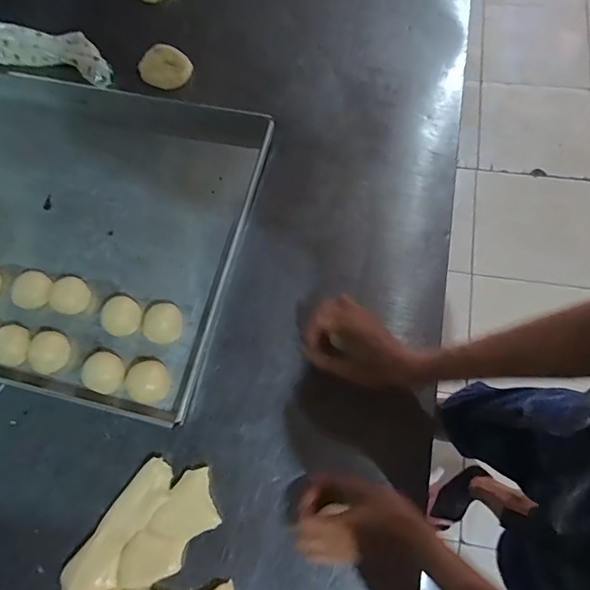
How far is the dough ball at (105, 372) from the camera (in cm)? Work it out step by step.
Edges: (103, 350), (103, 395)
True size: about 5.6 cm
Size in the image = 395 - 350 = 45 px
Focal length: about 440 px
Depth = focal length * true size / size in the image = 440 * 5.6 / 45 = 54.8 cm
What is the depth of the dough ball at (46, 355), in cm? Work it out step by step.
Edges: (27, 352), (71, 352)
True size: about 5.6 cm
Size in the image = 71 - 27 = 44 px
Depth = focal length * true size / size in the image = 440 * 5.6 / 44 = 56.0 cm
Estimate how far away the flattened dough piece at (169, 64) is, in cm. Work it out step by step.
Edges: (144, 54), (187, 82)
True size: about 8.4 cm
Size in the image = sqrt((187 - 144)^2 + (82 - 54)^2) = 51 px
Depth = focal length * true size / size in the image = 440 * 8.4 / 51 = 72.5 cm
